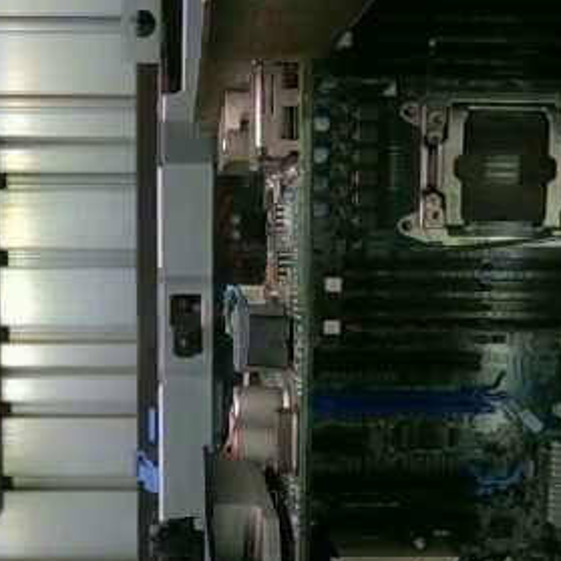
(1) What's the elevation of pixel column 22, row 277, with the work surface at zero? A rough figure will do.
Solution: About 0 mm
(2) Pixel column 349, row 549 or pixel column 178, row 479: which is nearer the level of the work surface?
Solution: Pixel column 349, row 549
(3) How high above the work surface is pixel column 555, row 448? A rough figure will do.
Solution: About 18 mm
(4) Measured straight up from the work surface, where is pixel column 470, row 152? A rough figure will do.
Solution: About 18 mm
